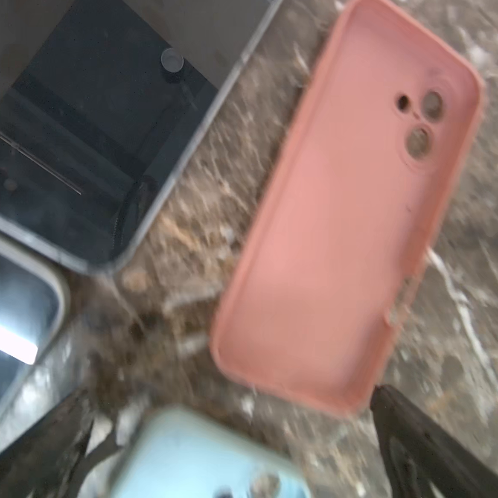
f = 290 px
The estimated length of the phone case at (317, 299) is 155 millimeters.
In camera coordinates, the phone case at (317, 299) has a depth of 119 millimeters.
